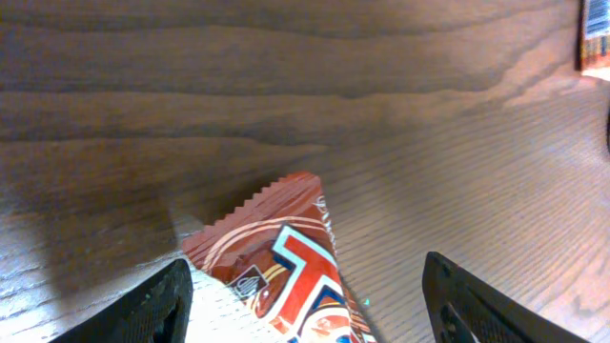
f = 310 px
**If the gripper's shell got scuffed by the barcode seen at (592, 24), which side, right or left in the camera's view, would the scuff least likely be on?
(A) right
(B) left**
B

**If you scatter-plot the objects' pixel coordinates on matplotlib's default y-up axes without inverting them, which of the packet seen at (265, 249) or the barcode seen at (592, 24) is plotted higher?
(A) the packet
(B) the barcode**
A

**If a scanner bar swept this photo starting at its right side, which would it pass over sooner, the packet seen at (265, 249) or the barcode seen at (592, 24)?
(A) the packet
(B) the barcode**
B

